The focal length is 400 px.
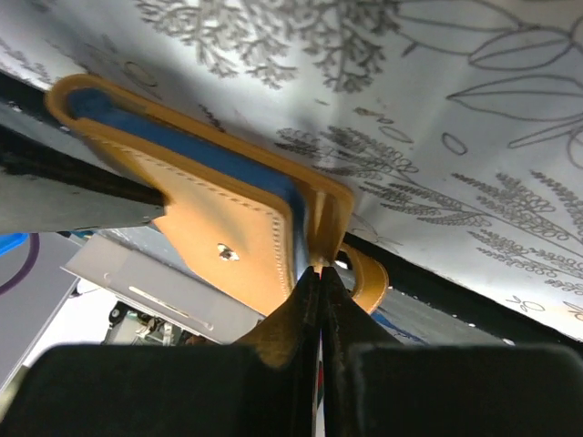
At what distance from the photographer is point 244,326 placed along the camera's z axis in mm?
545

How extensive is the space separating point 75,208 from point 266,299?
0.084 meters

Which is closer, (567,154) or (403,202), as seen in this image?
(567,154)

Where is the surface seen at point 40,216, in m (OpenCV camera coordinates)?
(-0.070, -0.001, 0.116)

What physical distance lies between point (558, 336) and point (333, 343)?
0.112m

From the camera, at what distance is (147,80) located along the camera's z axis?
9.5 centimetres

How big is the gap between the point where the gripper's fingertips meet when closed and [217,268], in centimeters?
4.6

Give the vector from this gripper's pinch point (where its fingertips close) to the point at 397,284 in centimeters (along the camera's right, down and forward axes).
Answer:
(3.0, 0.6, 0.2)

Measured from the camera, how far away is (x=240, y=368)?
0.108ft

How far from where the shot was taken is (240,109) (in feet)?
0.286

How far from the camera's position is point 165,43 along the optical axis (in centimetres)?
7.8

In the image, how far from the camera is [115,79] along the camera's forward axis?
0.341ft

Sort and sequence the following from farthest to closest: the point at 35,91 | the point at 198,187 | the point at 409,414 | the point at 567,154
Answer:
the point at 35,91
the point at 198,187
the point at 567,154
the point at 409,414

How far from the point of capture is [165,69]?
0.087 m

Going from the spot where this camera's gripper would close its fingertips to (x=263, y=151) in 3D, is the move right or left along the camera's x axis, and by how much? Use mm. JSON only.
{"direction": "left", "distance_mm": 18}

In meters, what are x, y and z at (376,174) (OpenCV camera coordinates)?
(0.018, -0.010, 0.084)

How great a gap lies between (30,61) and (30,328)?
6.519 ft

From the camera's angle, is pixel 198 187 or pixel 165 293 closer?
pixel 198 187

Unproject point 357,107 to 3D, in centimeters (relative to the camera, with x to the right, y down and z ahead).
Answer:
(1.1, -1.9, 6.7)

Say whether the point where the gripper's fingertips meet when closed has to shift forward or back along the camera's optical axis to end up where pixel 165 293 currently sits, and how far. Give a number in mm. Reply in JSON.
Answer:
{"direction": "forward", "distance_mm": 393}

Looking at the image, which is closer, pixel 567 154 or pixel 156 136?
pixel 567 154

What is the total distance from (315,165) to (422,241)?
3.6 cm

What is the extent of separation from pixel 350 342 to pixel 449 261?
0.046 metres

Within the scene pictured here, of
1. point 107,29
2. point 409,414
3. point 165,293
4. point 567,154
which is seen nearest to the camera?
point 409,414

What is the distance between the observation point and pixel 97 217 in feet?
0.400

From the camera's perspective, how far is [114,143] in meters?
0.104

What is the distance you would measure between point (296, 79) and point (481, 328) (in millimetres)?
127
